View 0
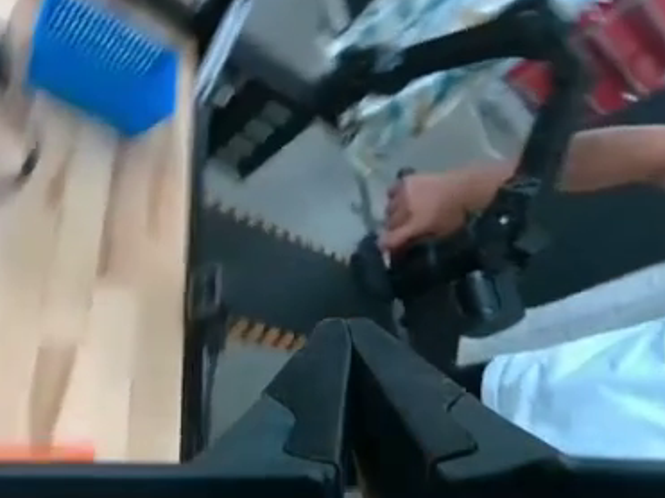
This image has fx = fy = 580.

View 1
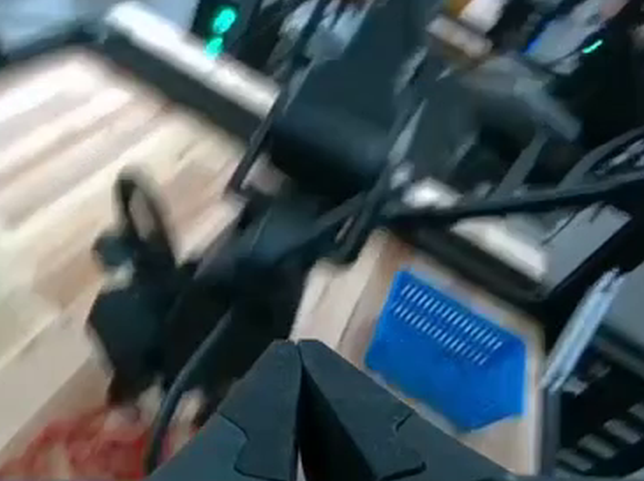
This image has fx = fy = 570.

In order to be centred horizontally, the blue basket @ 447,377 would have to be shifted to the left.
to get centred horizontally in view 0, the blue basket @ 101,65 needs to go right.
